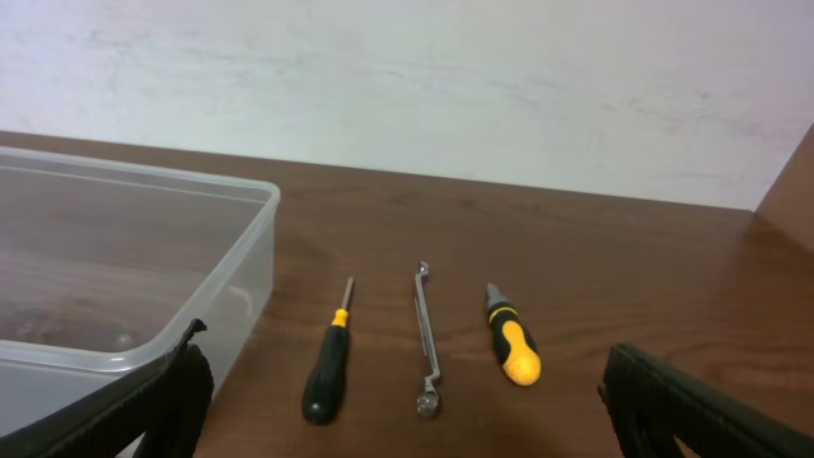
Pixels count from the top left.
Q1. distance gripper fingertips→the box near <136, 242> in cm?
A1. 35.2

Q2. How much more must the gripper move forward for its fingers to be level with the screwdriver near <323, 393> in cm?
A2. 12.7

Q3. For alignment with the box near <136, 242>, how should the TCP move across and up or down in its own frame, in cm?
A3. 23.4 left and 8.9 down

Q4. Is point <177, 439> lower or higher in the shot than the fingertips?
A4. lower

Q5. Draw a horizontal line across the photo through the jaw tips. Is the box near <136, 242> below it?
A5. no

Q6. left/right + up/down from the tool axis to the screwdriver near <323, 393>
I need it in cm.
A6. 5.3 left and 13.9 down

